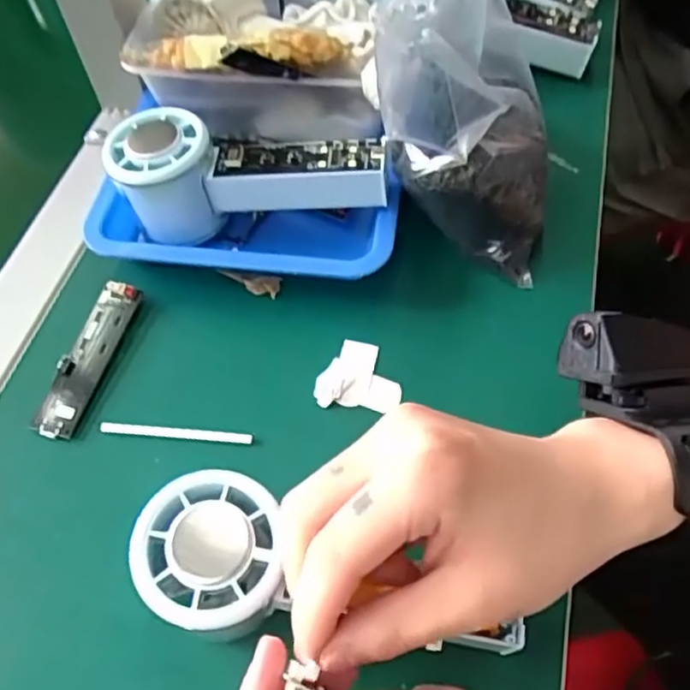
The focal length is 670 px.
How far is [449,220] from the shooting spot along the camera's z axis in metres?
0.369

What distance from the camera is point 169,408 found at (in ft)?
1.128

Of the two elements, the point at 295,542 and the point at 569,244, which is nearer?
the point at 295,542

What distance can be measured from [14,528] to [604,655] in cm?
30.7

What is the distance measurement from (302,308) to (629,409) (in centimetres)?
18.3

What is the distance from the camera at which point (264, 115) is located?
0.412 m

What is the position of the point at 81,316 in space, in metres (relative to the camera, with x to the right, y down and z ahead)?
(-0.144, -0.016, 0.369)

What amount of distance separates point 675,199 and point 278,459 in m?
0.585

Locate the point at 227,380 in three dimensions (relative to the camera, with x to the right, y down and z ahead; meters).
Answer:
(-0.063, 0.019, 0.357)

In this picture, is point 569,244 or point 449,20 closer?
point 449,20

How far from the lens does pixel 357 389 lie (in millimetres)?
345

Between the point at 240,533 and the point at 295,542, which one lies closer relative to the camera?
the point at 295,542

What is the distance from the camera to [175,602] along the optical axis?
24.2 centimetres

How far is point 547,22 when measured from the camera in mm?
455

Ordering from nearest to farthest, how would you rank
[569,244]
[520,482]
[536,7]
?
[520,482] → [569,244] → [536,7]

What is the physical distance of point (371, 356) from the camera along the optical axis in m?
0.358

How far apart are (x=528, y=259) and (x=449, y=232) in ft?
0.166

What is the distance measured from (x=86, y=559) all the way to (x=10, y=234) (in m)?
0.979

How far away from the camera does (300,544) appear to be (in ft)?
0.747

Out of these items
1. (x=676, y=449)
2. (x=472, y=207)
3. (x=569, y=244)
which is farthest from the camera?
(x=569, y=244)

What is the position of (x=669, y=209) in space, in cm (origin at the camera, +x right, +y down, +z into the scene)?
(35.1, -14.7, 72.7)

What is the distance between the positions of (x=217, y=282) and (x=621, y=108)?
469mm

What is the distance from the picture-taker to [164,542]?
0.251 metres
